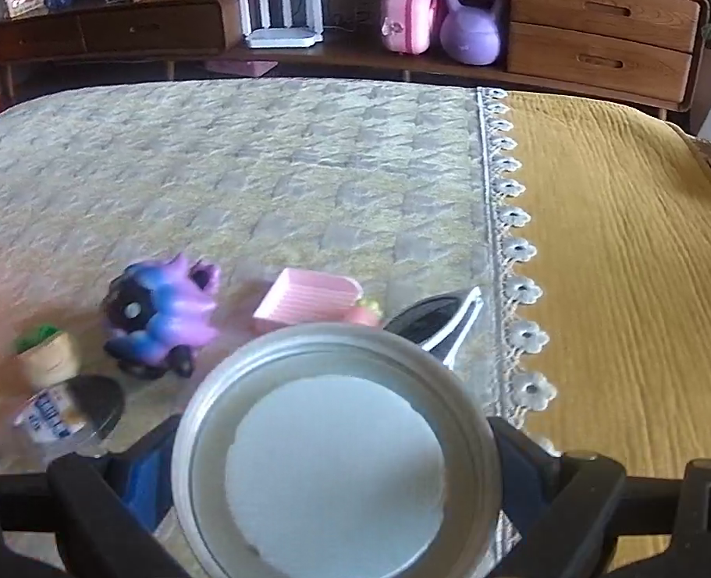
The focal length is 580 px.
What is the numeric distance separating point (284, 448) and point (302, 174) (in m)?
0.303

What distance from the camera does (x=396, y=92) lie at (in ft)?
1.675

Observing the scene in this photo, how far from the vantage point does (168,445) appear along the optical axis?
11.0 centimetres

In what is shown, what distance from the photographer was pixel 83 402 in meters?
0.227

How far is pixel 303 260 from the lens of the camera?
323 mm

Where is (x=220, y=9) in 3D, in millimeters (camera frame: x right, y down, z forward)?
(-400, -837, 1567)

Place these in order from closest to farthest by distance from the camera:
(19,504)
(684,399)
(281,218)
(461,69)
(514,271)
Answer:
(19,504) < (684,399) < (514,271) < (281,218) < (461,69)

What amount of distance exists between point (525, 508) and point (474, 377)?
154mm

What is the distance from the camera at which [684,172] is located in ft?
1.311

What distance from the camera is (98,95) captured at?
51.8 cm

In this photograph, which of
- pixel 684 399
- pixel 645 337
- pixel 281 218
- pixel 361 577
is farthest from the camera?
pixel 281 218

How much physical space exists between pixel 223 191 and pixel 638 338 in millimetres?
274

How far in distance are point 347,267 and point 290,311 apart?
0.050m

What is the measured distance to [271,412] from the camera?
120mm

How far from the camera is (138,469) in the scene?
3.83 inches

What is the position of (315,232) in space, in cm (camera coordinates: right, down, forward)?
(-2.4, -3.4, 34.4)

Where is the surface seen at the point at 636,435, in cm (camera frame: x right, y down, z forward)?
(12.1, 6.3, 22.5)

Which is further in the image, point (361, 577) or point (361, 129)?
point (361, 129)

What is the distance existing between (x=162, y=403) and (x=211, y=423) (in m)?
0.145

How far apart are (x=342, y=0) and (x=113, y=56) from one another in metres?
0.797

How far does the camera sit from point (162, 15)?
1.612m

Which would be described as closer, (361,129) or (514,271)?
(514,271)

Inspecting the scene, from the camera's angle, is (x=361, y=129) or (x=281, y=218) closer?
(x=281, y=218)
